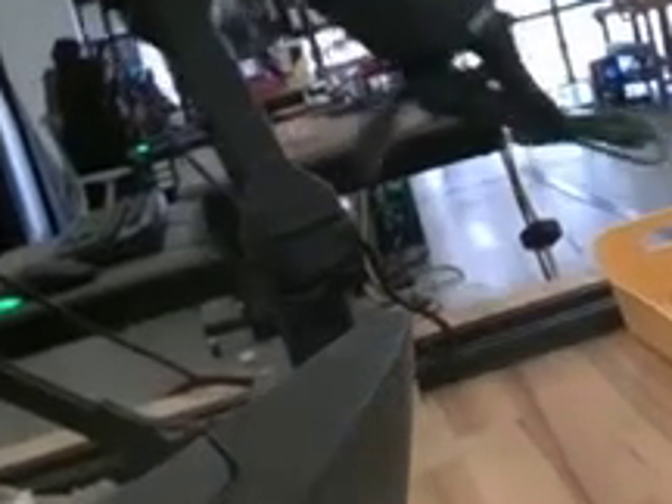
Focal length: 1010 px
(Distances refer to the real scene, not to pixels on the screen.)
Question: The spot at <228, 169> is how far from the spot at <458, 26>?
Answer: Around 25.5 centimetres.

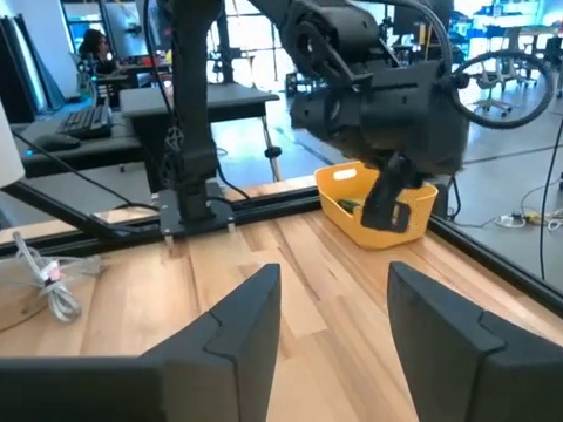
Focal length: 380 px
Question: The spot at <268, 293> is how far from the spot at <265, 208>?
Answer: Around 63.7 centimetres.

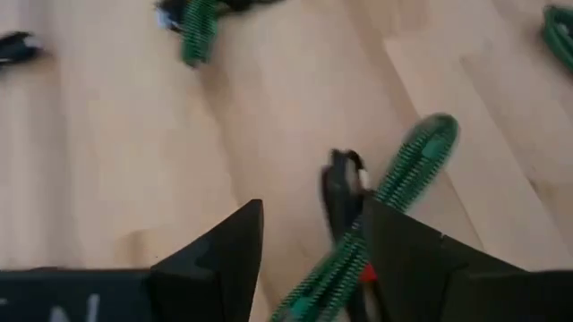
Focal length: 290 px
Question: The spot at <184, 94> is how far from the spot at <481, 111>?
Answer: Around 21.4 centimetres.

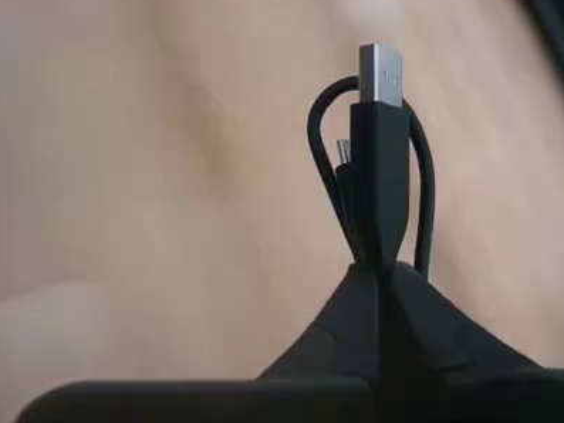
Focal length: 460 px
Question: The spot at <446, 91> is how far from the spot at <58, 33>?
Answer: Around 27.5 centimetres.

